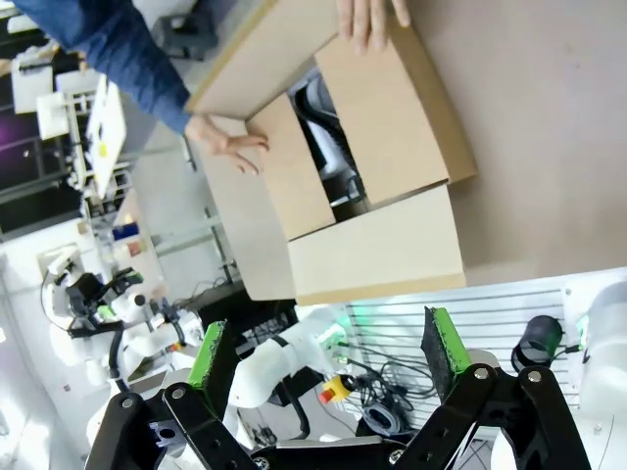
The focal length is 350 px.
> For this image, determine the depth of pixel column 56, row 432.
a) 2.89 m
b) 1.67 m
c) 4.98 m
a)
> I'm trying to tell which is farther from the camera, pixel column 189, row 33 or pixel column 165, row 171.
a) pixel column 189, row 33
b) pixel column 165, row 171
b)
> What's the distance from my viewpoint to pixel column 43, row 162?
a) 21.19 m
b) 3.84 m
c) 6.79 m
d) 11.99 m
b)
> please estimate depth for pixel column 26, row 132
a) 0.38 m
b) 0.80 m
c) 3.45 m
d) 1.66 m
c)
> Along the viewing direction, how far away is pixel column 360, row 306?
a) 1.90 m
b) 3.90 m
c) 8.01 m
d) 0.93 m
d)
